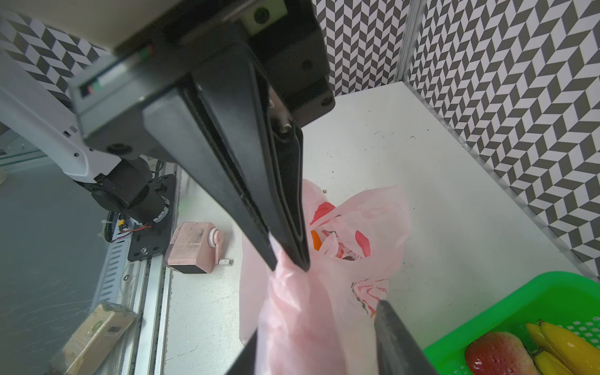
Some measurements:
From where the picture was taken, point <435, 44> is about 55.2 centimeters away.
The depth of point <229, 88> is 7.6 centimeters.
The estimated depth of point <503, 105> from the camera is 40.9 centimeters.
